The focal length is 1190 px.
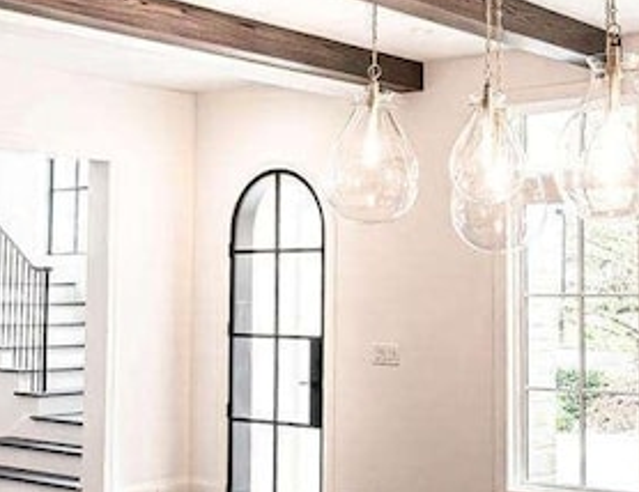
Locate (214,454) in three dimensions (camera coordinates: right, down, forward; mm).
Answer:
(-724, 1437, 8253)

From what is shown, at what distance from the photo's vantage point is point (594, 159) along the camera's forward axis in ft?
12.3

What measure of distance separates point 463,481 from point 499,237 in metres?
3.07

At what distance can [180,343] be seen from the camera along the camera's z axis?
8.39m

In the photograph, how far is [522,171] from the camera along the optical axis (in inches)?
164

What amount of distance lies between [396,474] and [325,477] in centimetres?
55

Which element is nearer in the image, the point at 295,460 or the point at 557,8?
the point at 557,8

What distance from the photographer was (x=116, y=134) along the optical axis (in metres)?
7.98

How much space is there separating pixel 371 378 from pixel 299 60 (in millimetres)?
2144

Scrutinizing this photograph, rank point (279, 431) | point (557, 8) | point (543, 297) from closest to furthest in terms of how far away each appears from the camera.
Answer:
point (557, 8) → point (543, 297) → point (279, 431)

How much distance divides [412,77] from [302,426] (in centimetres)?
243

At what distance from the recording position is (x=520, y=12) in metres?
5.64

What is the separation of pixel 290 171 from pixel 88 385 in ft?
6.48

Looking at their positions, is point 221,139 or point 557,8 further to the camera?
point 221,139

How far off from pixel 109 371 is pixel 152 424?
543 mm

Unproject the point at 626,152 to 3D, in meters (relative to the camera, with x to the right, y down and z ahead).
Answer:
(0.96, -0.29, 3.74)

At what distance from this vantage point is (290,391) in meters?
8.03

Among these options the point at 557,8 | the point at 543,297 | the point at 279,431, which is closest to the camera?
the point at 557,8

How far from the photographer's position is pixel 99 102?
7893 millimetres

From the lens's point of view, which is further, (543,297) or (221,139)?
(221,139)

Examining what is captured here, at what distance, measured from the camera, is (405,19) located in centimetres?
603

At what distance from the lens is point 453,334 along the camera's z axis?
7064mm

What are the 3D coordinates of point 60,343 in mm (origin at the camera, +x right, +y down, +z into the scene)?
(-2280, 859, 10483)
